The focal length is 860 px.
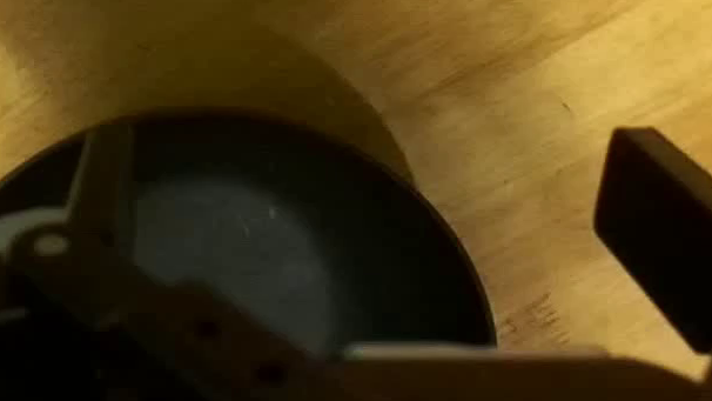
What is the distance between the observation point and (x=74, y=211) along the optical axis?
12.2cm

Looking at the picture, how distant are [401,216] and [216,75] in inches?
2.98

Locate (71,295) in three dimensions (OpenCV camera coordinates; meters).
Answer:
(-0.034, 0.012, 0.101)

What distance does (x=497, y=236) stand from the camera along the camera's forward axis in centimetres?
31.5

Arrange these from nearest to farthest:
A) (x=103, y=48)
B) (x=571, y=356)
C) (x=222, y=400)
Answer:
(x=222, y=400) → (x=571, y=356) → (x=103, y=48)

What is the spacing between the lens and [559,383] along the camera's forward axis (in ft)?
0.322

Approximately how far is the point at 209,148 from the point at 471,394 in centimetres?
20.2

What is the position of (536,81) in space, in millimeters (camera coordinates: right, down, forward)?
(59, -40, 299)

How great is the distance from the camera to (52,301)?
10.1 centimetres

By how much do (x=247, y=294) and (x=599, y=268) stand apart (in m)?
0.125

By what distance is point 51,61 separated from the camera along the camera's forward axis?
0.890 feet

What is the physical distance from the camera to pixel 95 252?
11.1 cm

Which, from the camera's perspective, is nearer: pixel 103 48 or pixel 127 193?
pixel 127 193

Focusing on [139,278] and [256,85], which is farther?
[256,85]

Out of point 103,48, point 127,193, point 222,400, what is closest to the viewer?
point 222,400

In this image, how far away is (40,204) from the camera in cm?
25.8

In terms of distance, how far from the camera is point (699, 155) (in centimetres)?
31.7

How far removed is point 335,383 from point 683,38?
25.5 centimetres

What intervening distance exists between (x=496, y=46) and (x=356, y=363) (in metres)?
0.212

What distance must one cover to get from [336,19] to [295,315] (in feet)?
0.352

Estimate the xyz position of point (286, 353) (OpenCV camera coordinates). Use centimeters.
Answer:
(-0.7, 1.5, 8.9)

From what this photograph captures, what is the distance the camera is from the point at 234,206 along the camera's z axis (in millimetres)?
298

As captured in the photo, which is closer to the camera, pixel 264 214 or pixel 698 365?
pixel 264 214
